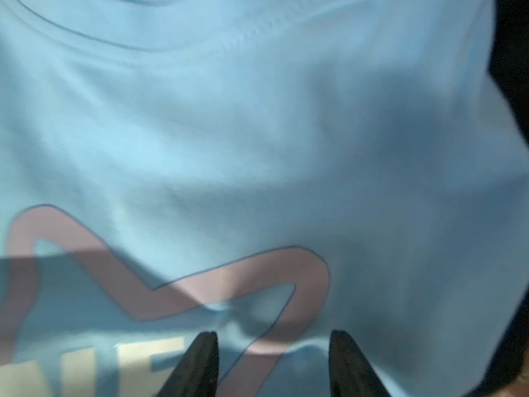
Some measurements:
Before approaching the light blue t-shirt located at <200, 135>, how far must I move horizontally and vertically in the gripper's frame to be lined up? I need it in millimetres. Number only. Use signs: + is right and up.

-28, 55

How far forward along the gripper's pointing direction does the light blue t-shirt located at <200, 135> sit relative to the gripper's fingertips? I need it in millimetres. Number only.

42

